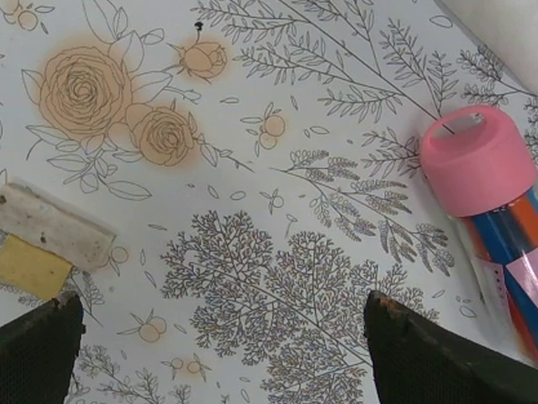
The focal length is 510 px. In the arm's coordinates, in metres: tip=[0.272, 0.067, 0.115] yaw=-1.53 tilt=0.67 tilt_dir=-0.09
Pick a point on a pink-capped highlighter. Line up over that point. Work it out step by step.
Pink-capped highlighter: at (516, 251)
Where the gripper would land: (203, 232)
Error right in the image: about 0.138 m
Error up in the image: about -0.004 m
Image right, in the arm's axes = (cos(yaw), sin(yaw)) = (cos(-1.53), sin(-1.53)) = (0.041, -0.999)
Image up, in the arm's axes = (-sin(yaw), cos(yaw)) = (0.999, 0.041)
Move = error right * image right + error up * image up = 0.138 * (0.041, -0.999) + (-0.004) * (0.999, 0.041) = (0.002, -0.138) m
Target = tip + move = (0.272, 0.067) + (0.002, -0.138) = (0.274, -0.071) m
Distance to move = sqrt(0.002^2 + (-0.138)^2) = 0.138 m
Lined up before moving (within 0.02 m)? 0.138 >= 0.02, so no
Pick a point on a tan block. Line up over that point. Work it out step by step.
Tan block: at (52, 245)
Where the gripper would land: (203, 232)
Error right in the image: about -0.070 m
Error up in the image: about -0.003 m
Image right, in the arm's axes = (cos(yaw), sin(yaw)) = (cos(-1.53), sin(-1.53)) = (0.041, -0.999)
Image up, in the arm's axes = (-sin(yaw), cos(yaw)) = (0.999, 0.041)
Move = error right * image right + error up * image up = -0.070 * (0.041, -0.999) + (-0.003) * (0.999, 0.041) = (-0.006, 0.070) m
Target = tip + move = (0.272, 0.067) + (-0.006, 0.070) = (0.266, 0.137) m
Distance to move = sqrt((-0.006)^2 + 0.070^2) = 0.070 m
Lined up before moving (within 0.02 m)? 0.070 >= 0.02, so no
